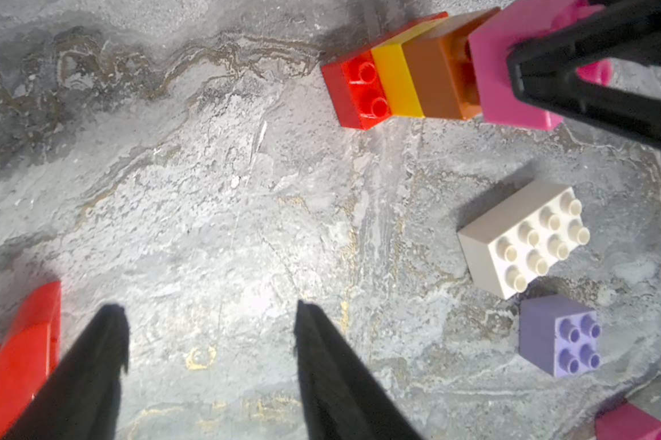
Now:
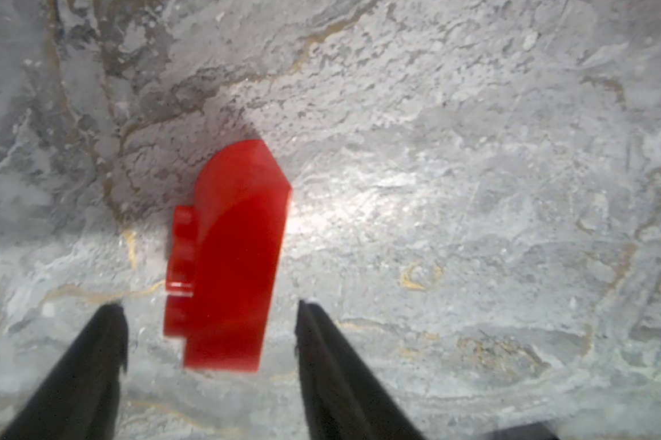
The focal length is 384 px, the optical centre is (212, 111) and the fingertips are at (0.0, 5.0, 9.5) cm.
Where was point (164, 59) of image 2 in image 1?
out of view
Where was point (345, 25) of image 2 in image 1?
[108, 193]
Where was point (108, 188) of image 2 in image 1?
out of view
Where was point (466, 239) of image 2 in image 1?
[227, 323]
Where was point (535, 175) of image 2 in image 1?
[264, 267]
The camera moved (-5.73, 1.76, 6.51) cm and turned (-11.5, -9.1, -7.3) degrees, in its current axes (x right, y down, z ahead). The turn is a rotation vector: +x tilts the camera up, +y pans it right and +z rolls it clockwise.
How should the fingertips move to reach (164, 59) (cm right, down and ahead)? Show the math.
Match in image 1: out of view, so can't triangulate
Estimated depth ≈ 10.7 cm
Right of the camera = (x − centre x) × depth ÷ focal length = (164 − 212) × 10.7 ÷ 384 = -1.3 cm
Down from the camera = (y − centre y) × depth ÷ focal length = (59 − 111) × 10.7 ÷ 384 = -1.4 cm
From the fingertips = (right, down, depth) − fingertips = (-1.3, -1.4, 10.7) − (0.0, 5.0, 9.5) = (-1.3, -6.4, 1.2) cm
Would the fingertips close on that exact spot? no
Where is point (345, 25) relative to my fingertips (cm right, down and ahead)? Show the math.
Match in image 1: (108, 193)
Lens distortion: small
Without the rotation = (108, 193) rotated by (11.5, 9.1, 7.3) degrees = (168, 104)
Disparity in x = 168 − 345 = -177 px
Pixels from centre = 168 − 212 = -44 px
Depth = (focal length × move right − pixels from centre × move ahead) ÷ disparity = (384 × (-5.73) − (-44) × 6.51) ÷ (-177) = (-2200.32 − (-286.44)) ÷ (-177) = -1913.88 ÷ (-177) = 10.8 cm
Right of the camera = (x − centre x) × depth ÷ focal length = (345 − 212) × 10.8 ÷ 384 = 3.7 cm
Down from the camera = (y − centre y) × depth ÷ focal length = (25 − 111) × 10.8 ÷ 384 = -2.4 cm
From the fingertips = (right, down, depth) − fingertips = (3.7, -2.4, 10.8) − (0.0, 5.0, 9.5) = (3.7, -7.4, 1.3) cm
Would the fingertips close on that exact spot? no
